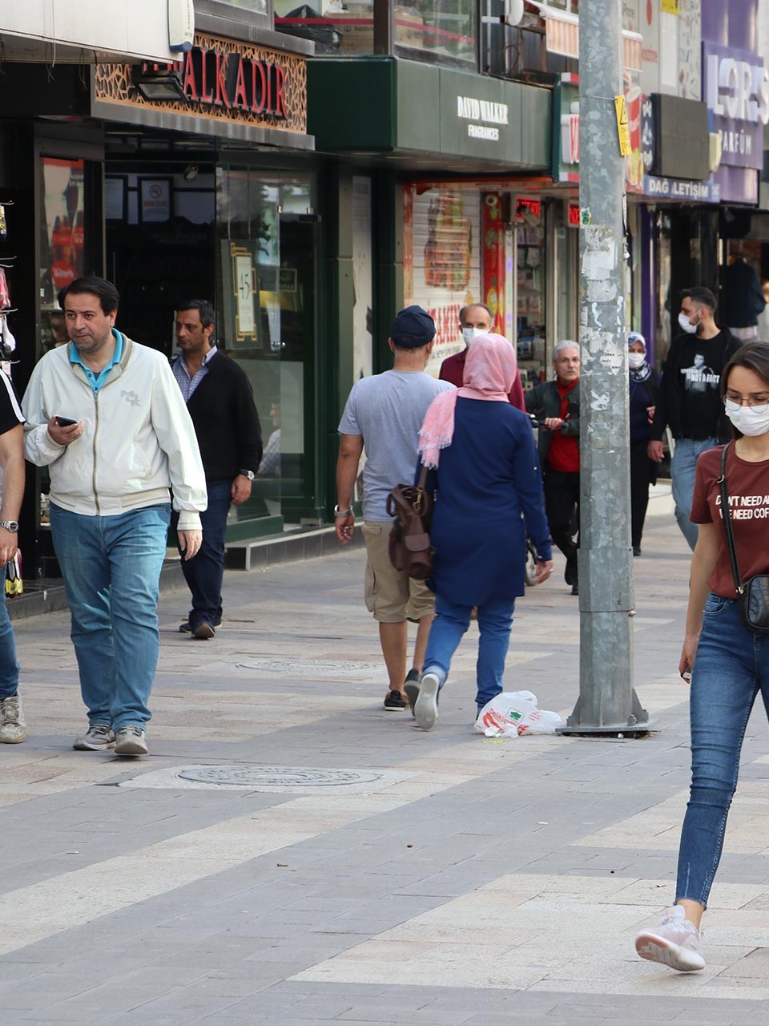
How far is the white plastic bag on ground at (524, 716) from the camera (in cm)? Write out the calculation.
Edge pixels: (474, 727), (563, 720)
Physical span ~ 37.8 cm
Span in pixels = sqrt((563 - 474)**2 + (727 - 720)**2) = 89 px
Focal length ~ 4410 px
Distance = focal length * physical span / span in pixels = 4410 * 37.8 / 89 = 1873.0 cm
